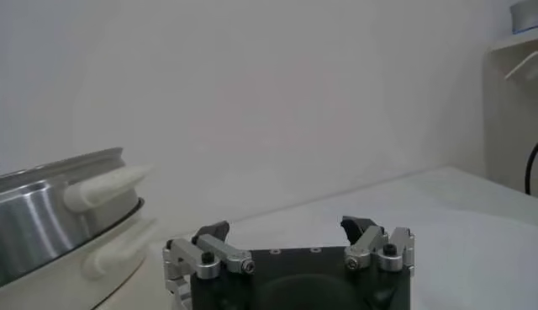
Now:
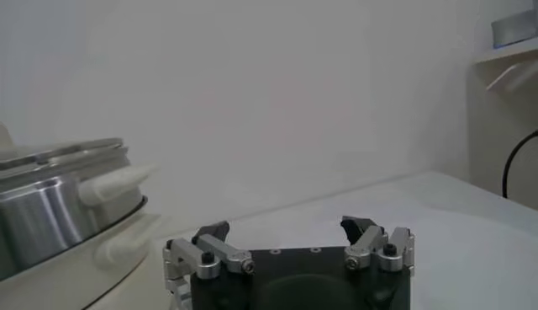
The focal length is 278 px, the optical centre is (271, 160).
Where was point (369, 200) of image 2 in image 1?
[379, 198]
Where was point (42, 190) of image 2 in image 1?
[28, 195]
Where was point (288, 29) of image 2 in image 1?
[291, 21]
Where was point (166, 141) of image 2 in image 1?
[168, 140]
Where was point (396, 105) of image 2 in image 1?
[406, 98]
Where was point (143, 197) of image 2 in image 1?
[139, 199]
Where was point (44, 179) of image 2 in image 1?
[30, 182]
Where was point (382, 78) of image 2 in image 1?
[392, 70]
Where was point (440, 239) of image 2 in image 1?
[458, 241]
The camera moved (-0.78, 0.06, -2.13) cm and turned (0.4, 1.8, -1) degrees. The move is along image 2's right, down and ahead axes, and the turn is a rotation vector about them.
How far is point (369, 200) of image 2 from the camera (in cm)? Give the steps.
Same point in image 1: (379, 198)
Lens distortion: small
With the camera's turn undone = (379, 198) rotated by (-0.4, -1.8, 1) degrees = (368, 201)
Shift in x = 368 - 369 = -1 px, too small to triangulate
Depth ≈ 54.7 cm
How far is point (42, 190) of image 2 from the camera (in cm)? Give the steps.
Same point in image 1: (28, 195)
Lens distortion: small
With the camera's turn undone = (28, 195) rotated by (-0.4, -1.8, 1) degrees = (11, 194)
Shift in x = 11 - 42 = -31 px
Pixels from centre = 11 - 271 = -260 px
Depth = (focal length * move right - pixels from centre * move ahead) / shift = (278 * (-0.78) - (-260) * (-2.13)) / (-31) = (-216.84 - 553.8) / (-31) = -770.64 / (-31) = 24.9 cm
